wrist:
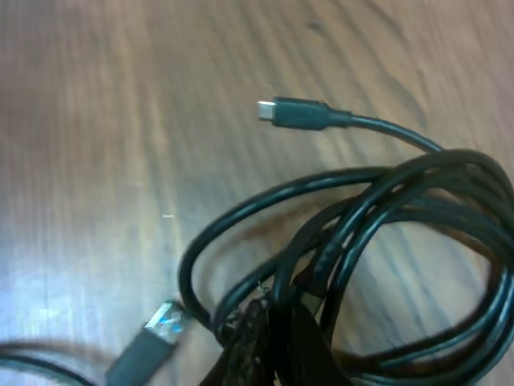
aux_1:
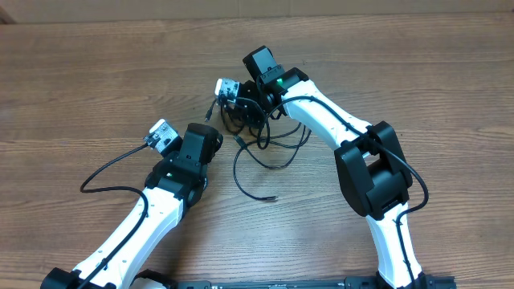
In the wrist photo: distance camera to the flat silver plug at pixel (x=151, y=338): 14 centimeters
